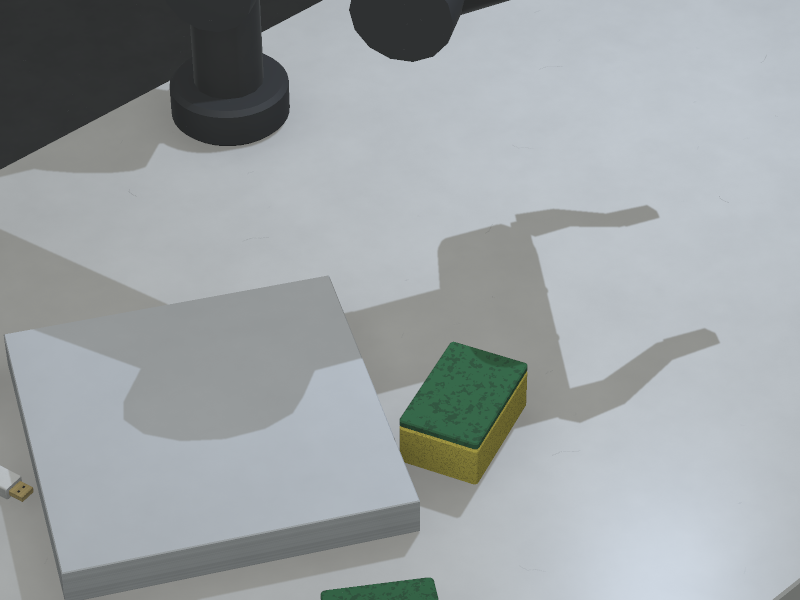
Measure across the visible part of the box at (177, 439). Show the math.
Real size ≈ 24.2 cm
Edges: (33, 469), (378, 398)
Size in the image = √((378 − 33)² + (469 − 398)²) = 352 px
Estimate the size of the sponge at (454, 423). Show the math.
Real size ≈ 9.8 cm
Edges: (427, 469), (497, 355)
Size in the image = √((497 − 427)² + (469 − 355)²) = 134 px
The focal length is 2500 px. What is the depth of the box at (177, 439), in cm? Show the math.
Distance = focal length × real size / size in the image = 2500 × 24.2 / 352 = 171.9 cm
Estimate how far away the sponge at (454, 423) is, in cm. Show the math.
Distance = focal length × real size / size in the image = 2500 × 9.8 / 134 = 182.8 cm
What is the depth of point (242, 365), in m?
1.768
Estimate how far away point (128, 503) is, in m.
1.664
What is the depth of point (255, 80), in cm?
200.4
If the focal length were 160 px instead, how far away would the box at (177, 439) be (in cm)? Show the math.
Distance = focal length × real size / size in the image = 160 × 24.2 / 352 = 11.0 cm
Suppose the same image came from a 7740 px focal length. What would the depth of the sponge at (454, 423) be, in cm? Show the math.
Distance = focal length × real size / size in the image = 7740 × 9.8 / 134 = 566.1 cm
